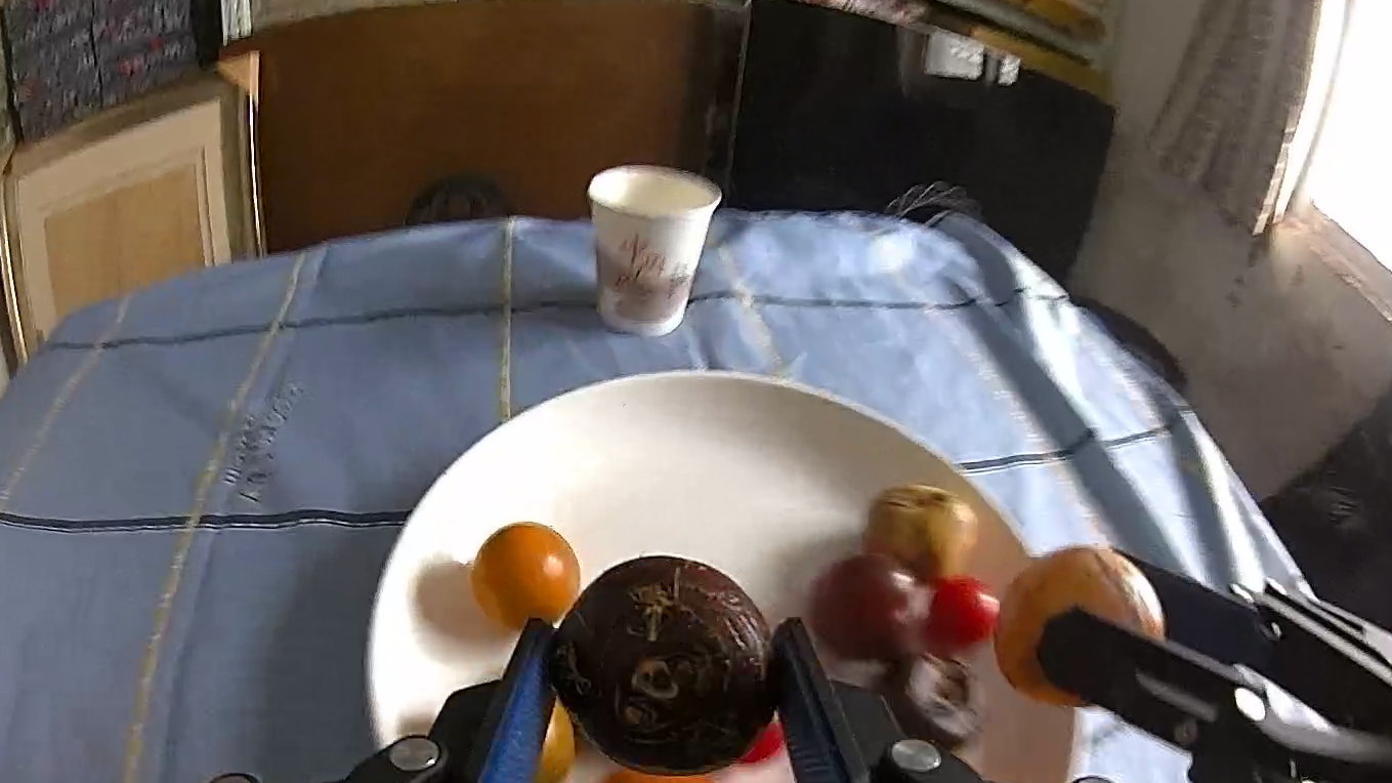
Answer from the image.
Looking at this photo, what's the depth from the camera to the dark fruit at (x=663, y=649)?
The camera is 104 millimeters from the dark fruit at (x=663, y=649).
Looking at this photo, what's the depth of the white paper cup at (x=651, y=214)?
The camera is 308 millimeters from the white paper cup at (x=651, y=214).
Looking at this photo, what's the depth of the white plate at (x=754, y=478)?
The camera is 283 millimeters from the white plate at (x=754, y=478).
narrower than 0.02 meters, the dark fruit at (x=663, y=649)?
no
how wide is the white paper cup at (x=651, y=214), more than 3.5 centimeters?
yes
